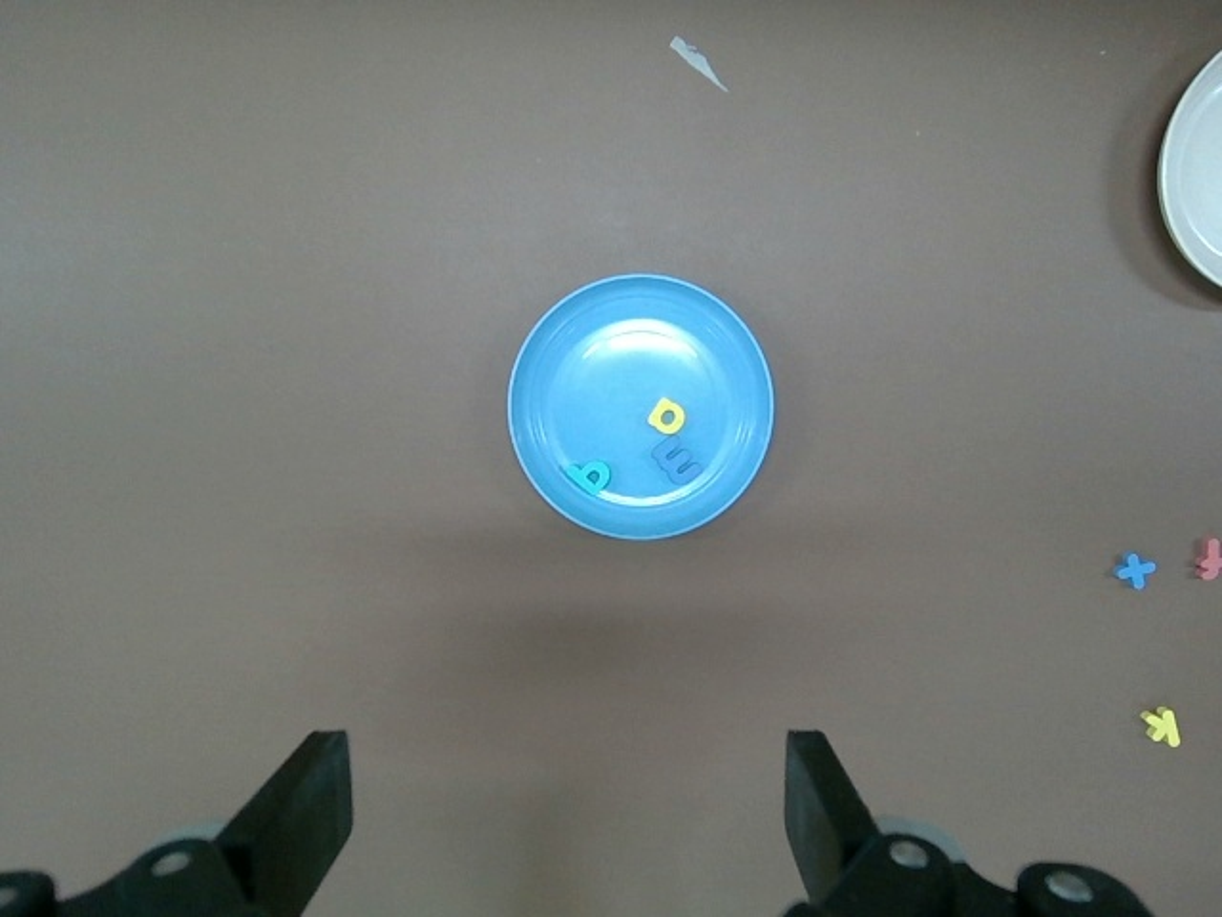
Prompt: Set the gripper width for the blue plate at column 638, row 383: how wide is it? Tell me briefly.
Response: About 19.6 centimetres.

Prompt: From where this photo was taken, how far away is the blue plate at column 638, row 383? Tell me briefly.
Response: 56.6 centimetres or so.

